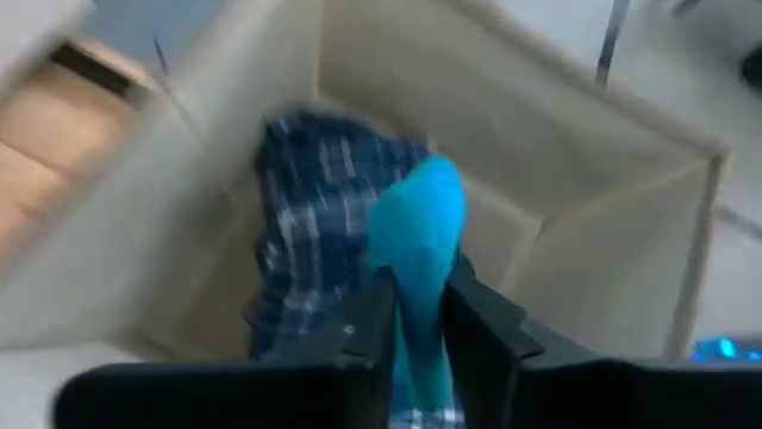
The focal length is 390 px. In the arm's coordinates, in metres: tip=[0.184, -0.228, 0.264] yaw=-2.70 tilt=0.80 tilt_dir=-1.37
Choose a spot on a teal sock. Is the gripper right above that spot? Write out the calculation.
Teal sock: at (417, 299)
Where the gripper would land: (426, 281)
Offset right in the picture: about -0.005 m
Offset up in the picture: about -0.006 m
Picture right, in the arm's axes = (cos(yaw), sin(yaw)) = (cos(-2.70), sin(-2.70)) = (-0.904, -0.427)
Picture up, in the arm's axes = (-sin(yaw), cos(yaw)) = (0.427, -0.904)
Move = offset right * picture right + offset up * picture up = -0.005 * (-0.904, -0.427) + (-0.006) * (0.427, -0.904) = (0.002, 0.008) m
Goal = tip + move = (0.184, -0.228) + (0.002, 0.008) = (0.186, -0.220) m
Distance to move = sqrt(0.002^2 + 0.008^2) = 0.008 m
Lined up (within 0.02 m)? 0.008 < 0.02, so yes
